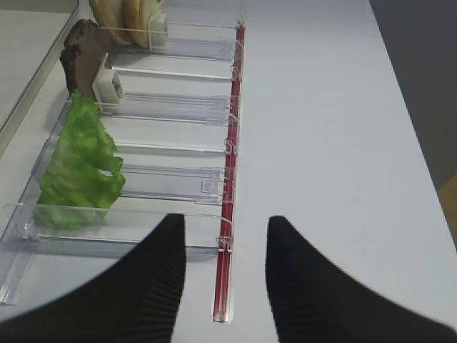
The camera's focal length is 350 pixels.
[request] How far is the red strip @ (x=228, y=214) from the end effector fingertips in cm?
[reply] 20cm.
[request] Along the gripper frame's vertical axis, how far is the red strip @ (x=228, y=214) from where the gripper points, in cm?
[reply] 9cm down.
